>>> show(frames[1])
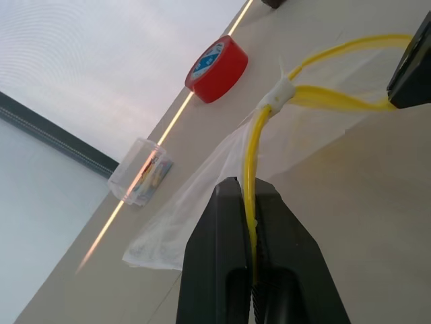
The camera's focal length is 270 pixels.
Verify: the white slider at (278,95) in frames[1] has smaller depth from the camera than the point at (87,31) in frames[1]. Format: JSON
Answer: {"answer": true}
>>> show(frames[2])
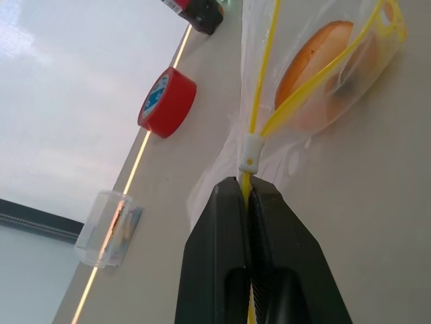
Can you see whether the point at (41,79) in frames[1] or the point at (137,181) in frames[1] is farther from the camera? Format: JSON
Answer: {"answer": "point at (41,79) in frames[1]"}
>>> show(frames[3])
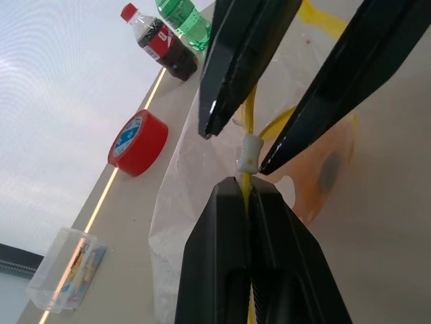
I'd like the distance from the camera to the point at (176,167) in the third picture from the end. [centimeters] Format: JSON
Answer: {"answer_cm": 40.8}
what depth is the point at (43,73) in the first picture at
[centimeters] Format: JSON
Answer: {"answer_cm": 67.9}
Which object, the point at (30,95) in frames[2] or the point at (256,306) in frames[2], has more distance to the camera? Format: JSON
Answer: {"answer": "point at (30,95) in frames[2]"}
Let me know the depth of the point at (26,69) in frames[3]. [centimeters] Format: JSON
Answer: {"answer_cm": 65.6}
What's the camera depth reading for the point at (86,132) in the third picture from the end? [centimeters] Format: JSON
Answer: {"answer_cm": 76.2}
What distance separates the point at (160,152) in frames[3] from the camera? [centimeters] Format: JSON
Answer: {"answer_cm": 43.4}
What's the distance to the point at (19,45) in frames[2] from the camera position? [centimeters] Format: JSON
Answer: {"answer_cm": 63.7}
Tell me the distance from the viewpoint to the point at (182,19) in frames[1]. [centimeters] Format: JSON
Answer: {"answer_cm": 75.1}
